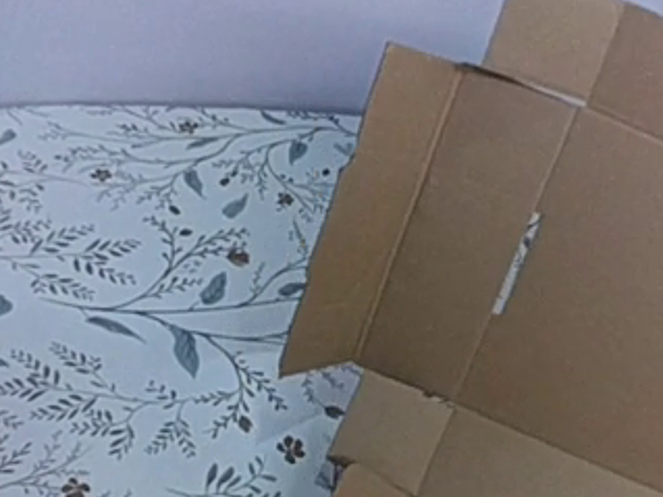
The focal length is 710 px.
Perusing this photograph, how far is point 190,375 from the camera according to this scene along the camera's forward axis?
1.386 feet

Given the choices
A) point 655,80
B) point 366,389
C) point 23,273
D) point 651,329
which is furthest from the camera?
point 23,273

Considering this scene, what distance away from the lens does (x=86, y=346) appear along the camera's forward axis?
16.45 inches

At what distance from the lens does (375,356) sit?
381 mm

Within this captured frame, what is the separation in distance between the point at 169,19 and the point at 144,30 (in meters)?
0.02

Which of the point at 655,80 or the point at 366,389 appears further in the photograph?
the point at 366,389

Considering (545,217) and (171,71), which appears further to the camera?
(171,71)

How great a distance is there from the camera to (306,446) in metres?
0.41

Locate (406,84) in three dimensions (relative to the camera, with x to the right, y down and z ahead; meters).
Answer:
(0.032, -0.074, 0.314)

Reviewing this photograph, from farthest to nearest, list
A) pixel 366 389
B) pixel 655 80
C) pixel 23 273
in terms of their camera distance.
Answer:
pixel 23 273, pixel 366 389, pixel 655 80

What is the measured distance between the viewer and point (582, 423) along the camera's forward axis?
351 mm

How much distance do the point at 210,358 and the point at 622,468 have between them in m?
0.25

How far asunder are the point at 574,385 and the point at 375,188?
145 millimetres

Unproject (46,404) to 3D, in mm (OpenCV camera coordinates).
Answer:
(-168, 85, 384)

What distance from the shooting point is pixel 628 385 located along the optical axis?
33.7 centimetres

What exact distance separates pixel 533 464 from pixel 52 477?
265mm

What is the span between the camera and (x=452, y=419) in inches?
14.68

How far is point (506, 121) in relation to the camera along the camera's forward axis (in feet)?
1.07

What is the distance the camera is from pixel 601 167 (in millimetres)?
317

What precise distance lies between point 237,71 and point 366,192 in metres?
0.31

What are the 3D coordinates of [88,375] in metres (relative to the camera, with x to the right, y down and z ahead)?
(-0.147, 0.072, 0.404)

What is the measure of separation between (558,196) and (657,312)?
0.08m

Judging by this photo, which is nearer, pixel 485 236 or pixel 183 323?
pixel 485 236
